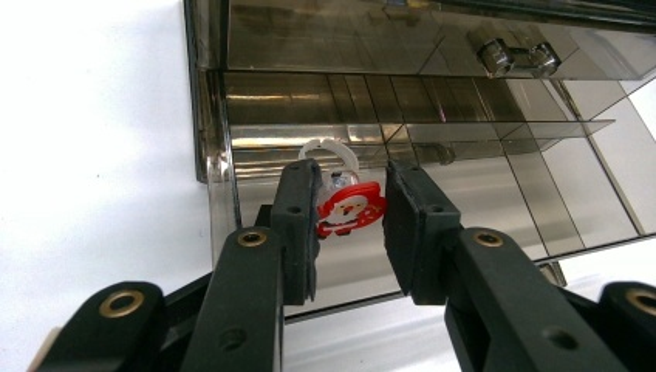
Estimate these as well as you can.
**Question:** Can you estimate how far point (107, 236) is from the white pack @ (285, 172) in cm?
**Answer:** I can't tell, because I don't see any white pack.

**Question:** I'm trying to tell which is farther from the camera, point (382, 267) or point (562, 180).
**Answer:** Point (562, 180).

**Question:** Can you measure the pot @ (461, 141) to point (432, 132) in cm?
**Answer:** I'd need a view that shows the pot, and this one doesn't.

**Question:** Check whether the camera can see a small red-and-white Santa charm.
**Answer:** Yes.

